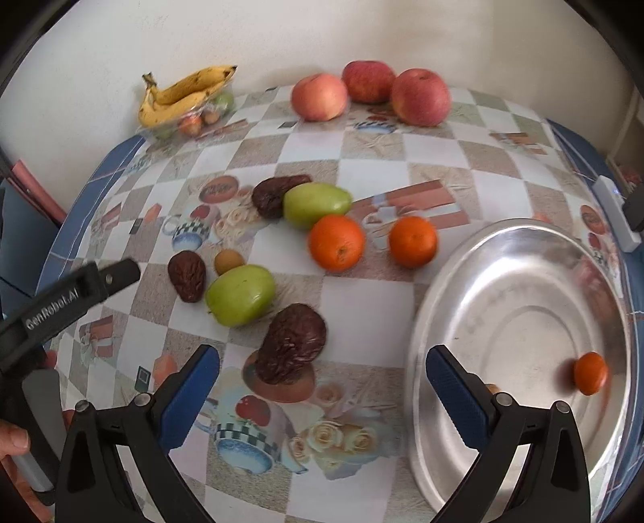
depth reading for the steel plate seen at (475,281) - 6.1 in.
greater camera distance (the small brown fruit seen at (228,260), the spot at (315,451)) - The small brown fruit seen at (228,260).
the dark wrinkled fruit seen at (290,342) depth - 5.5 in.
deeper of the spot at (427,121) and the spot at (332,383) - The spot at (427,121).
